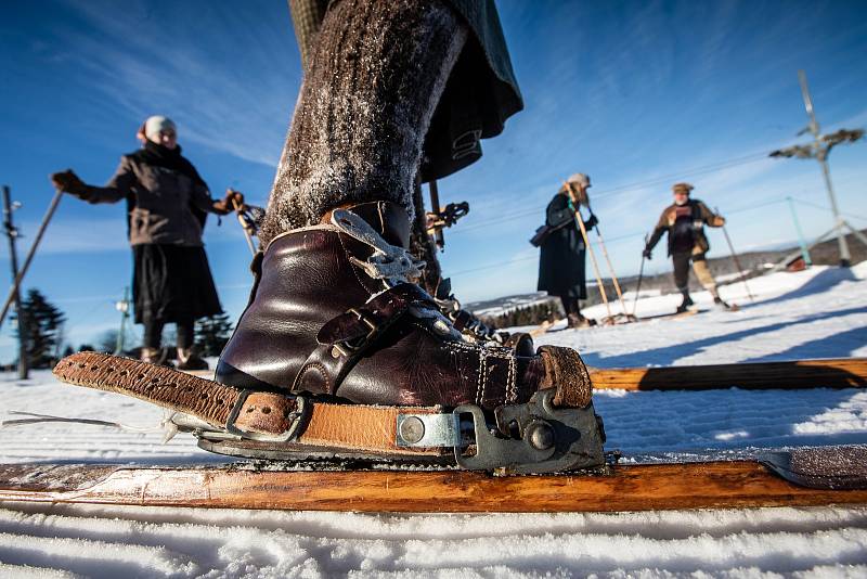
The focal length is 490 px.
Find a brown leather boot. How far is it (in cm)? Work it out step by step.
Pixel: (375, 329)
Opposite edges: (255, 290), (590, 394)
Apparent size = sqrt((590 - 255)**2 + (394 - 290)**2) = 351 px
Actual size ~ 28.6 cm
Depth = focal length * actual size / apparent size = 490 * 28.6 / 351 = 39.9 cm
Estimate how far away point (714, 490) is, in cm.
30.0
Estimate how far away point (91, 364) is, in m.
0.373
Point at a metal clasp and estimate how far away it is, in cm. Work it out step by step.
Pixel: (533, 438)
Opposite edges: (455, 445), (604, 435)
Apparent size = sqrt((604 - 455)**2 + (445 - 435)**2) = 149 px
Actual size ~ 9.8 cm
Depth = focal length * actual size / apparent size = 490 * 9.8 / 149 = 32.2 cm
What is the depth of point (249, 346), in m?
0.416
